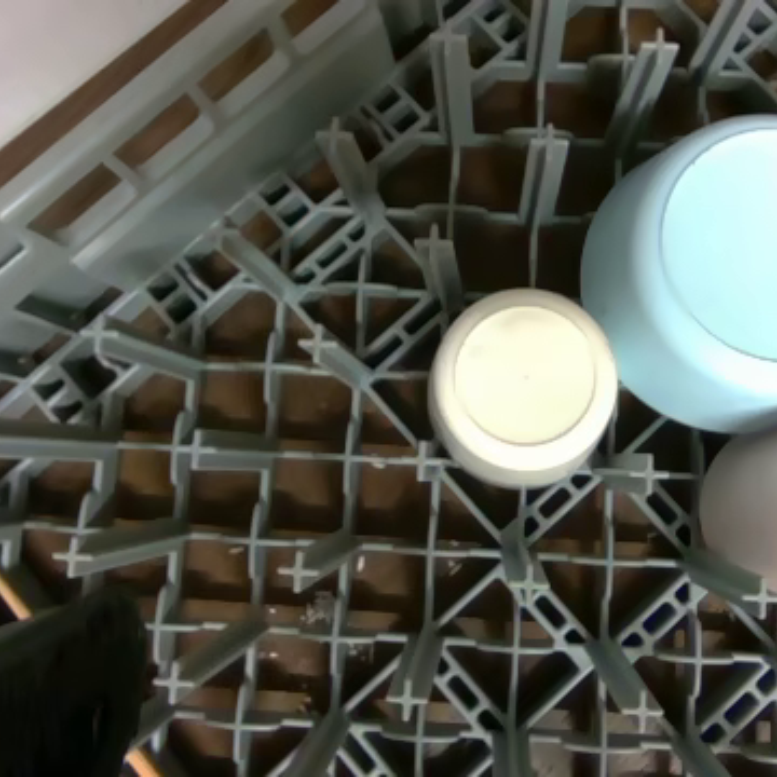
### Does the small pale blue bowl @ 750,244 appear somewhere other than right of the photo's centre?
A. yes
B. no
B

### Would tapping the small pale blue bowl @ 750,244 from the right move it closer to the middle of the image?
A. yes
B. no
A

